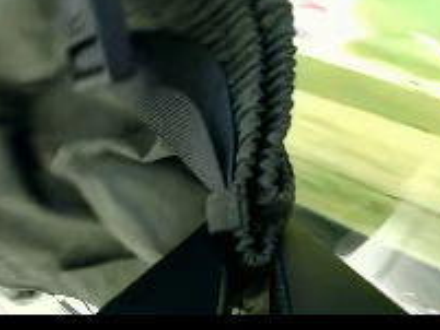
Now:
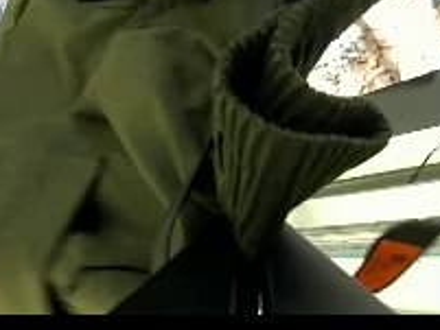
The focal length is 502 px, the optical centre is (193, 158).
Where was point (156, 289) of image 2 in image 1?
on the gripper
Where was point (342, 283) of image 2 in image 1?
on the gripper
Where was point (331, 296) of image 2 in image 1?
on the gripper
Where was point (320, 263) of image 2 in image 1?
on the gripper
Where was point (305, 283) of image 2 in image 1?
on the gripper
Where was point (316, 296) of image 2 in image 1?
on the gripper
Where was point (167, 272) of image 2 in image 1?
on the gripper
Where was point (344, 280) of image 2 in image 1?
on the gripper
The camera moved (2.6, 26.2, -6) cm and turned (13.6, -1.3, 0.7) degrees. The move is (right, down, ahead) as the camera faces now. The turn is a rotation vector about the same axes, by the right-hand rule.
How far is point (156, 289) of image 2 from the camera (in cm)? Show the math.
In image 1: it moves with the camera, so can't triangulate
Depth by eye: about 10.8 cm
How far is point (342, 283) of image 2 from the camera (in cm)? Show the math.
In image 1: it moves with the camera, so can't triangulate
Depth by eye: about 11.1 cm
